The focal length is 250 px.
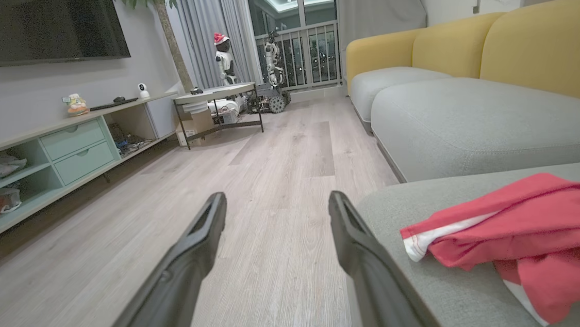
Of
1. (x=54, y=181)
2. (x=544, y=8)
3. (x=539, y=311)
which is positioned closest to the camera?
(x=539, y=311)

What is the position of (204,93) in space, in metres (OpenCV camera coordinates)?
(-0.795, -0.652, 2.350)

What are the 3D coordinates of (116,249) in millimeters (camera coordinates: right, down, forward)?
(-741, 370, 1065)

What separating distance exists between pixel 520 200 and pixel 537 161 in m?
0.47

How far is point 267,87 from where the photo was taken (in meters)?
3.29

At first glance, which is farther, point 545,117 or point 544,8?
point 544,8

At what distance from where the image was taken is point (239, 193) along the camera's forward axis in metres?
1.37

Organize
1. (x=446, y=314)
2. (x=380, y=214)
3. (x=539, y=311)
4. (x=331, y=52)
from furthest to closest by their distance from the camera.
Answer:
1. (x=331, y=52)
2. (x=380, y=214)
3. (x=446, y=314)
4. (x=539, y=311)

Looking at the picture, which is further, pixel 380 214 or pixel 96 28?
pixel 96 28

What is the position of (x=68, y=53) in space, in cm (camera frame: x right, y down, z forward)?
(-155.2, -76.9, 167.8)

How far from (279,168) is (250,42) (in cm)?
269.1

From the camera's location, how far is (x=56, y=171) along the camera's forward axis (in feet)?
4.33

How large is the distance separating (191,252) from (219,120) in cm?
287.3

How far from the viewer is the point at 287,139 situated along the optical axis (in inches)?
83.18

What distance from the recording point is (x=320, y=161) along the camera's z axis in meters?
1.60

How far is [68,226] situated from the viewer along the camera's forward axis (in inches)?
52.51

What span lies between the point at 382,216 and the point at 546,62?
45.14 inches

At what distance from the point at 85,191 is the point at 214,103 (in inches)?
57.33

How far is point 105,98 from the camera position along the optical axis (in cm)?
204.7

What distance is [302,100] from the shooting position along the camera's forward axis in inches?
147.39

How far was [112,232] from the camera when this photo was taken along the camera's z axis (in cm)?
120.3

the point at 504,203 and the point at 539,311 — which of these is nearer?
the point at 539,311

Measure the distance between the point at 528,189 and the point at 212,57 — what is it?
3.83 metres
